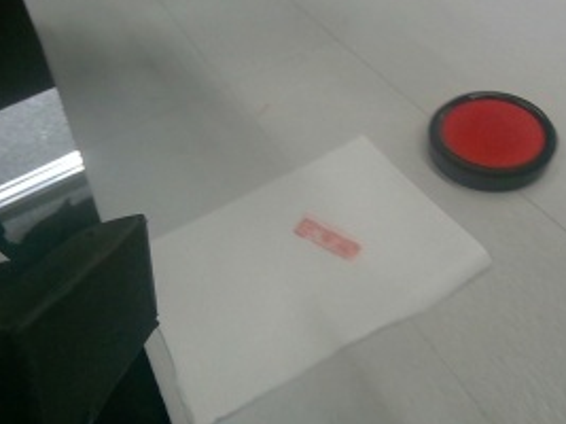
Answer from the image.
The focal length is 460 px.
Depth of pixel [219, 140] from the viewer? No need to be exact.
about 12 in

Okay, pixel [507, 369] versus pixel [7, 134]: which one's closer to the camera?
pixel [507, 369]

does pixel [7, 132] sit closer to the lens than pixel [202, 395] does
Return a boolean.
false

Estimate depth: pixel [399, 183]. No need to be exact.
about 10 in

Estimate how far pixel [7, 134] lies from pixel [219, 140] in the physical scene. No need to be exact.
about 54 in

